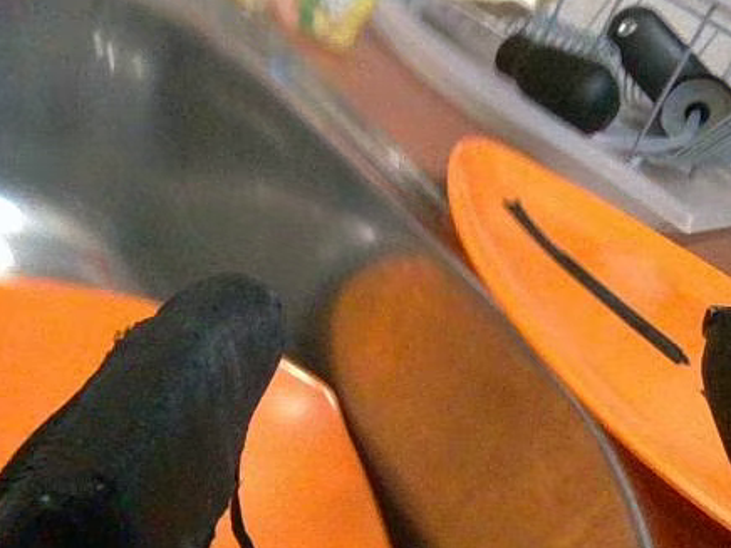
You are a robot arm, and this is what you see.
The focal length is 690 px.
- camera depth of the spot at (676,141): 0.498 meters
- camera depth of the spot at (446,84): 0.411 meters
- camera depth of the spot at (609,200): 0.381 meters
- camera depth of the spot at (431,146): 0.341 meters
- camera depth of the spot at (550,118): 0.394 meters
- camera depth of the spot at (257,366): 0.097 meters
